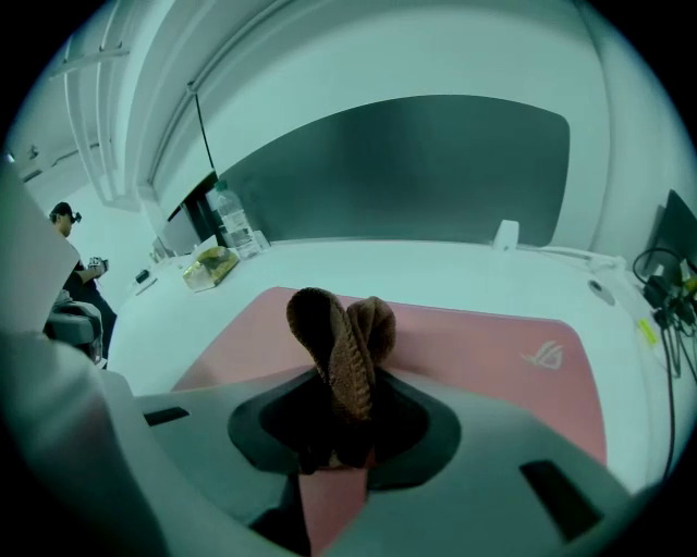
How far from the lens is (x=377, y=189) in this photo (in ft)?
0.893

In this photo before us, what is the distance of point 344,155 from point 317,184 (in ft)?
0.269

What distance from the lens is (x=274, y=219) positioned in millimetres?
399

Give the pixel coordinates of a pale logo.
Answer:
(541, 355)

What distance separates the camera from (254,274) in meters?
0.335

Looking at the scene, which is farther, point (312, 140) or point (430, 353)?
point (312, 140)

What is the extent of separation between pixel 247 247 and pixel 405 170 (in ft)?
1.378

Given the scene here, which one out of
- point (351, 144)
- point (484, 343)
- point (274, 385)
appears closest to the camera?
point (274, 385)

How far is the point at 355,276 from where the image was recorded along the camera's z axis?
0.254 metres

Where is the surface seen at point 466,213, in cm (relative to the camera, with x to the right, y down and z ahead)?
(20.4, -11.8, 23.8)

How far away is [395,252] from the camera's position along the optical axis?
28.9cm

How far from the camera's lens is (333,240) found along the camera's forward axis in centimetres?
38.3

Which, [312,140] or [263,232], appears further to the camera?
[263,232]

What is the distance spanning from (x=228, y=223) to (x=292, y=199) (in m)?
0.186

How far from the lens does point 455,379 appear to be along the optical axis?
0.361 ft

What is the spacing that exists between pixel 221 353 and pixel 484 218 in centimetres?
45.0

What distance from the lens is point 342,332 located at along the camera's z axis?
0.080m

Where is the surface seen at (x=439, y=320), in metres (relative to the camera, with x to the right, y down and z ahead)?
(0.096, 0.041, 0.160)
